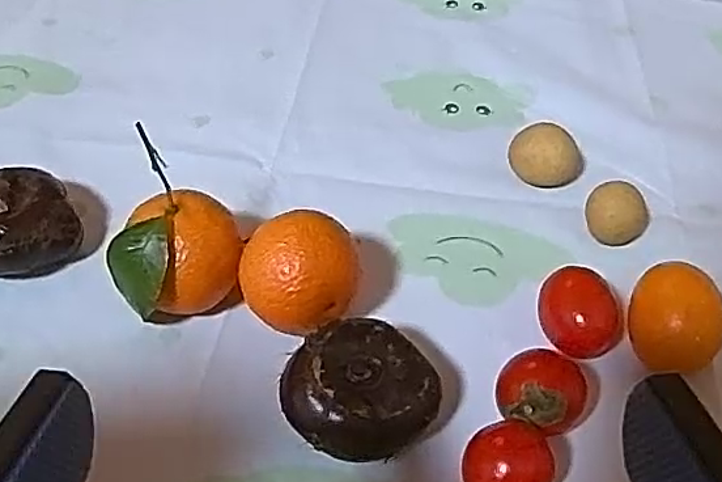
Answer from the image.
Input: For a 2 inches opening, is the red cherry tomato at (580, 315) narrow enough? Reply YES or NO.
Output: YES
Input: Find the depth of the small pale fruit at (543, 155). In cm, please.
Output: 31.3 centimeters
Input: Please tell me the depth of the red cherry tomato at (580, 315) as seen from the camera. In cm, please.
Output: 24.7 centimeters
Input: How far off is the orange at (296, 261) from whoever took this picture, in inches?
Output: 9.6 inches
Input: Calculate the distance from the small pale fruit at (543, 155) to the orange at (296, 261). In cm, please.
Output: 12.0 centimeters
